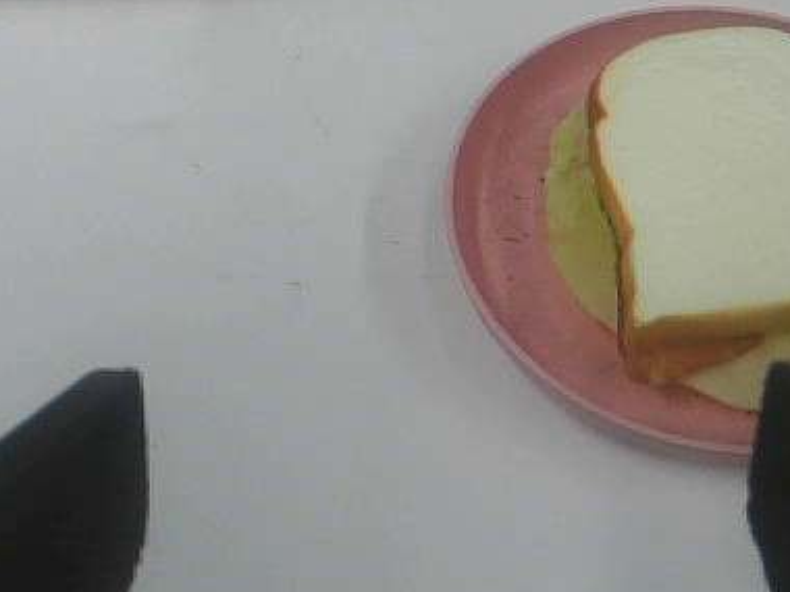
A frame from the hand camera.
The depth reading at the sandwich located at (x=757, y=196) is 36.4 centimeters.
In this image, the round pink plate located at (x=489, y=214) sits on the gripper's right.
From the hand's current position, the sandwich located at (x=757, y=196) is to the right.
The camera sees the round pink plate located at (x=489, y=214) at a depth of 41.4 centimeters.
